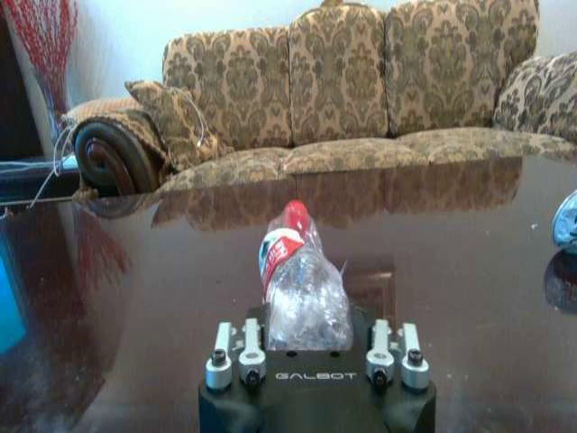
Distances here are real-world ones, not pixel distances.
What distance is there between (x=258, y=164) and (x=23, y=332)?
3.156ft

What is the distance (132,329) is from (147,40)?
2082 mm

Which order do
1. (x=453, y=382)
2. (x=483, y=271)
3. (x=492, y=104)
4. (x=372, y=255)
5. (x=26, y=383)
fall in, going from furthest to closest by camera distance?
(x=492, y=104)
(x=372, y=255)
(x=483, y=271)
(x=26, y=383)
(x=453, y=382)

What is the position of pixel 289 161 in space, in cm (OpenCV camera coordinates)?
(-0.8, -17.7, 118.0)

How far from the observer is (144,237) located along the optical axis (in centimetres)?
47.0

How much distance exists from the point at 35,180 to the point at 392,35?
1.805m

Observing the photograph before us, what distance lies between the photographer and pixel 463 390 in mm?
175

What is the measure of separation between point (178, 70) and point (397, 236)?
1629 millimetres

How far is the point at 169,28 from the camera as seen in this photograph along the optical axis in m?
1.893

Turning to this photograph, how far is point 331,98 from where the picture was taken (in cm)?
158.8

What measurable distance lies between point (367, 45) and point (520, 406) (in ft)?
5.333

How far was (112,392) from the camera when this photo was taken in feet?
0.664

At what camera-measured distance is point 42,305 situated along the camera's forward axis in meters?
0.326

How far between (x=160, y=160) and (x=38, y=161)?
0.992m

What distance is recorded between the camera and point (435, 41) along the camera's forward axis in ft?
4.899

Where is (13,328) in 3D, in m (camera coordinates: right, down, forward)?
(-0.280, 0.082, 0.292)

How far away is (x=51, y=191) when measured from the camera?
1.302 m

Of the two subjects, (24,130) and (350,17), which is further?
(24,130)

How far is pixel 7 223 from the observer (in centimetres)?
65.4

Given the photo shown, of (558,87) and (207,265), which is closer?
(207,265)

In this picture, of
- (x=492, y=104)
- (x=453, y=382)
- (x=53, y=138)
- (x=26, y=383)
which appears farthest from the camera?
(x=53, y=138)

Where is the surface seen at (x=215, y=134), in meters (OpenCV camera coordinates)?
(-0.427, -0.362, 1.646)

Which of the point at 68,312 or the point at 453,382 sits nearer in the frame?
the point at 453,382
